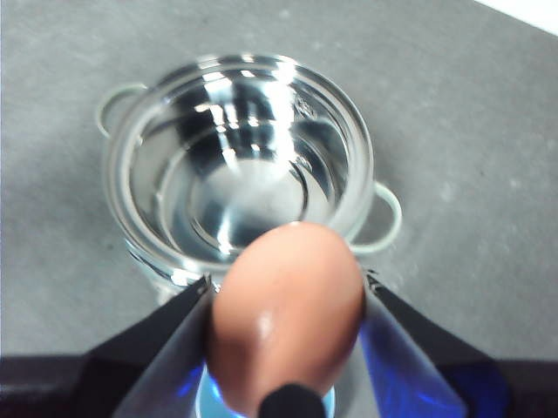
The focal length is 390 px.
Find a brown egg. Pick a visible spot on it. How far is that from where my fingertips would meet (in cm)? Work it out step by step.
Where the fingertips would meet: pixel (285, 283), depth: about 13.4 cm
Brown egg: pixel (289, 300), depth: about 10.0 cm
Ahead = object depth - fingertip depth = 10.0 - 13.4 = -3.4 cm
Right of the fingertips: about 0.1 cm
Down from the fingertips: about -0.2 cm
Distance = sqrt(ahead^2 + right^2 + down^2) = sqrt((-3.4)^2 + 0.1^2 + (-0.2)^2) = 3.4 cm
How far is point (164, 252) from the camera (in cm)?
31.8
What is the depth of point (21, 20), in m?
0.603
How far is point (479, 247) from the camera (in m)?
0.454
